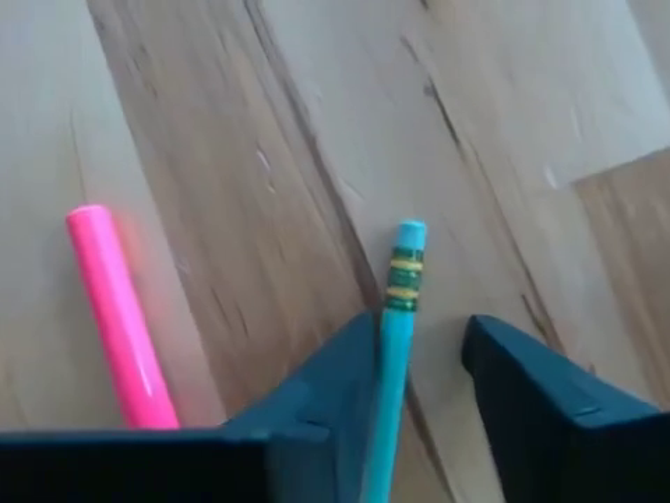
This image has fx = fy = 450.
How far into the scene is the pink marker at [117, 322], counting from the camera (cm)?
9.4
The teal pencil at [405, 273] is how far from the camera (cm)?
9.4
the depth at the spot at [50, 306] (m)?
0.097
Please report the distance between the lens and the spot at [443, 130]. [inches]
3.8
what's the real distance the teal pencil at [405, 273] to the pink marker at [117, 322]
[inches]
2.3
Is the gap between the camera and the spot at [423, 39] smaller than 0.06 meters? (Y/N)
N
